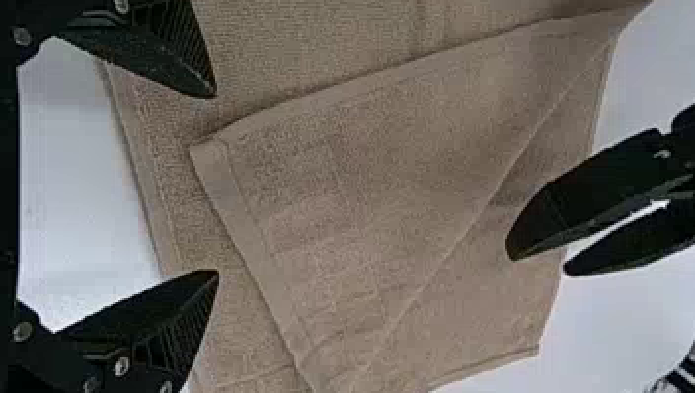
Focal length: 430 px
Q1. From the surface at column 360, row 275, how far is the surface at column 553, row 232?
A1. 145 millimetres

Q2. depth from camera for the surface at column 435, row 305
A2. 359 millimetres

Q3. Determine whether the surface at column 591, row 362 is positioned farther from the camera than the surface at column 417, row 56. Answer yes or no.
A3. Yes

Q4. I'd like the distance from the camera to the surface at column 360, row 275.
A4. 309 millimetres

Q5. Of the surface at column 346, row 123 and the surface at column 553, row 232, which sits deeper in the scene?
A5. The surface at column 346, row 123

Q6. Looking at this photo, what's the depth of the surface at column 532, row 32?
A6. 270 millimetres

